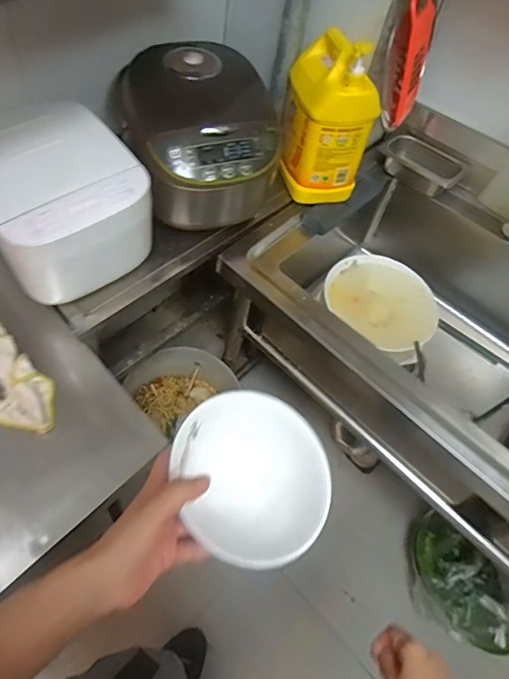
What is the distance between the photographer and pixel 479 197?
1.091m

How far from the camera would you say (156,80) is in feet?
2.658

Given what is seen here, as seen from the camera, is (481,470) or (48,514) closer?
(48,514)

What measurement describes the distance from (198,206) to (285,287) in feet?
0.739

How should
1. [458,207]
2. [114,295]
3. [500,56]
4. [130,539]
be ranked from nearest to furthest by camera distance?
[130,539] → [114,295] → [500,56] → [458,207]

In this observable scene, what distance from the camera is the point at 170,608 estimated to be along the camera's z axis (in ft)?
4.680

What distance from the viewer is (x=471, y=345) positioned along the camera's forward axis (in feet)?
3.930

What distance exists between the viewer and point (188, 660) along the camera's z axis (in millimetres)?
1219

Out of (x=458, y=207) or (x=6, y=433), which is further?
(x=458, y=207)

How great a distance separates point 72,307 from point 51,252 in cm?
16.3

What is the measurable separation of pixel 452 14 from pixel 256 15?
44.6 centimetres

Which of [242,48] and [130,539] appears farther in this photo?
[242,48]

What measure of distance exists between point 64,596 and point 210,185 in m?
0.583

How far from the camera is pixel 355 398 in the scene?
5.668 feet

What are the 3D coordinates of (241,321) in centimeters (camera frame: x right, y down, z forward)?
(-3.6, -5.0, 110.6)

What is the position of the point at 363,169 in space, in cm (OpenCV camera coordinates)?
(24.7, -40.1, 111.7)

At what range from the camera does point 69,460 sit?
705 millimetres

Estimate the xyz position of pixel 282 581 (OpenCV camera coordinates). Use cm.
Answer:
(5.8, 63.1, 148.6)

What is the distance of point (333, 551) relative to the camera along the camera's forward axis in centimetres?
149.4

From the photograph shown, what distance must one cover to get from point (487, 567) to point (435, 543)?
4.83 inches

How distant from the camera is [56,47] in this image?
0.815m

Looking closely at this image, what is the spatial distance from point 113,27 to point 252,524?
37.22 inches

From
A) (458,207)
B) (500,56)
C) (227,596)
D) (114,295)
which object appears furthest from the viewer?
(227,596)
